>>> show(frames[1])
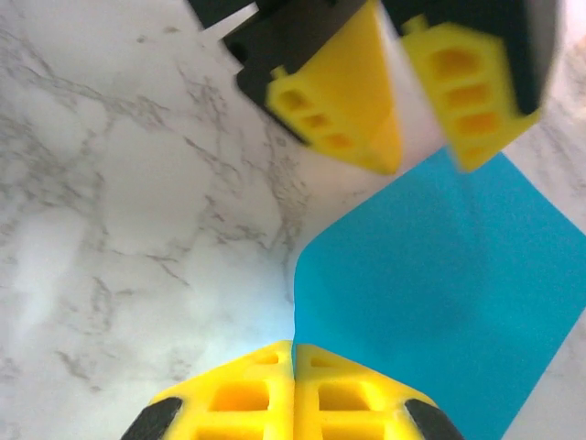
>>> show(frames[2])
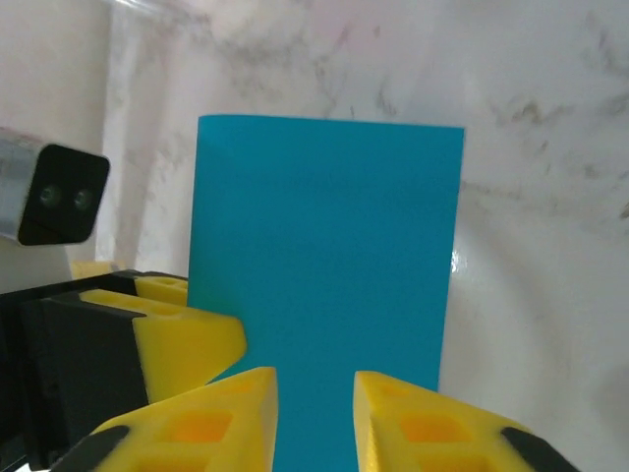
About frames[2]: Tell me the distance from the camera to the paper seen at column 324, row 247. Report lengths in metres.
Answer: ~0.141 m.
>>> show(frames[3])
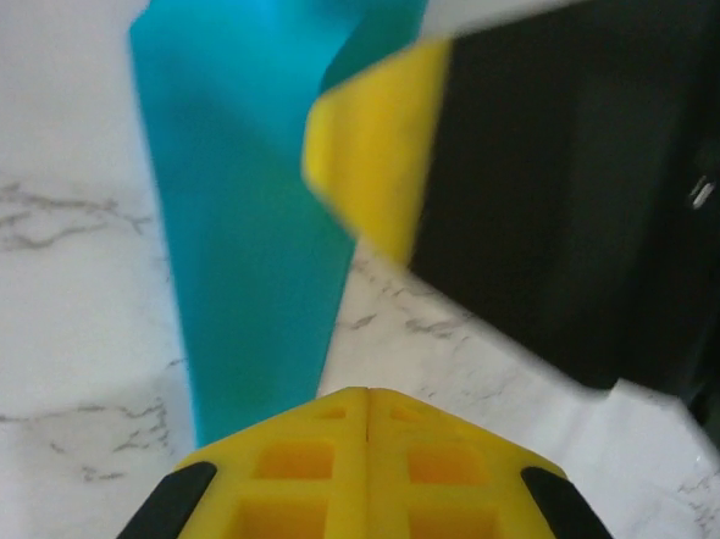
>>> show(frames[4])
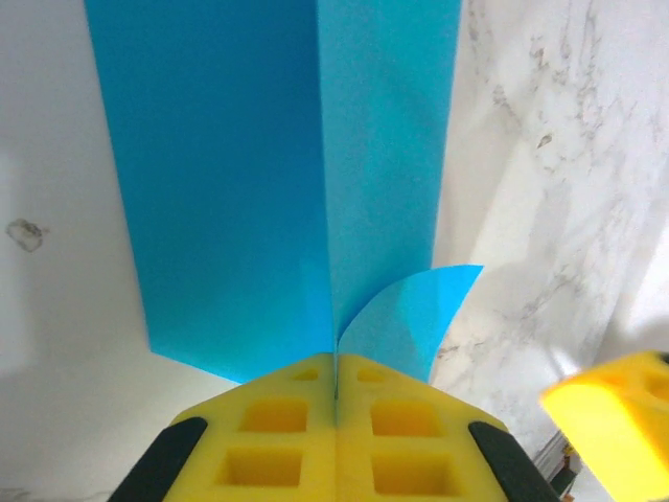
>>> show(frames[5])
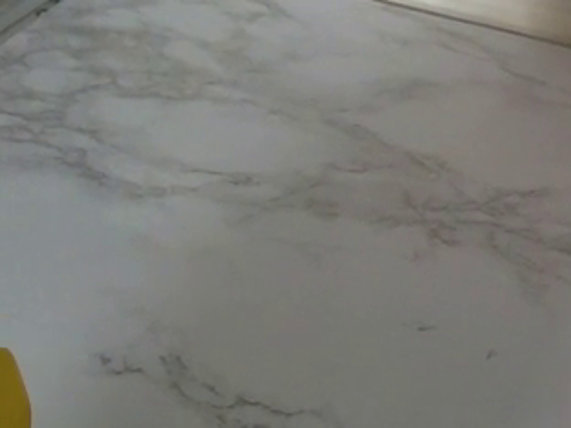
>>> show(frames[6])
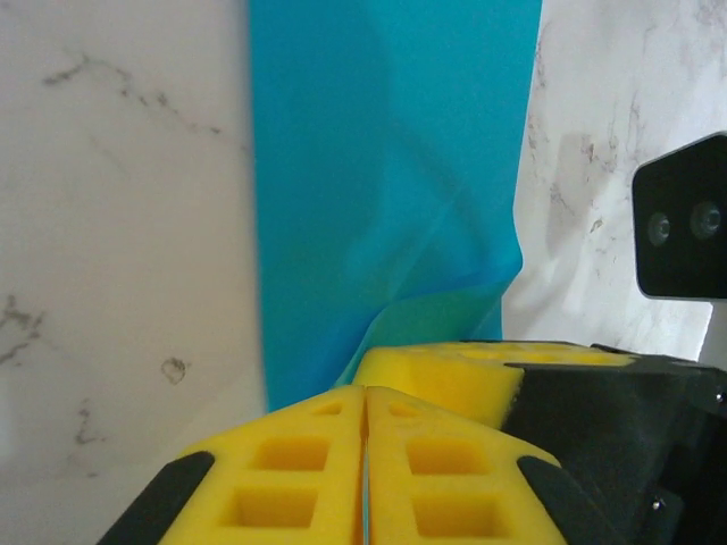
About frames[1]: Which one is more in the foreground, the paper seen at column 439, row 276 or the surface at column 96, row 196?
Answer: The surface at column 96, row 196.
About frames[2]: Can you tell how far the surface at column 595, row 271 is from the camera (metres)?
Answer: ~0.106 m.
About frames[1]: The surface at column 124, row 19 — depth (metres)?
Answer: ~0.169 m.
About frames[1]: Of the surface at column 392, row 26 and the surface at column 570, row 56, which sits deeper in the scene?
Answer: The surface at column 570, row 56.
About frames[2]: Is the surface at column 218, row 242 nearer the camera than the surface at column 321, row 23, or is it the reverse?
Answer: The surface at column 218, row 242.
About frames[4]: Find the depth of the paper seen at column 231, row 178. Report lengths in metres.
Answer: ~0.084 m.
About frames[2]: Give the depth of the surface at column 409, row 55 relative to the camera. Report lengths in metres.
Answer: ~0.158 m.
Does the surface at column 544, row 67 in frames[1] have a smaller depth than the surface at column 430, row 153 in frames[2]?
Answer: Yes.
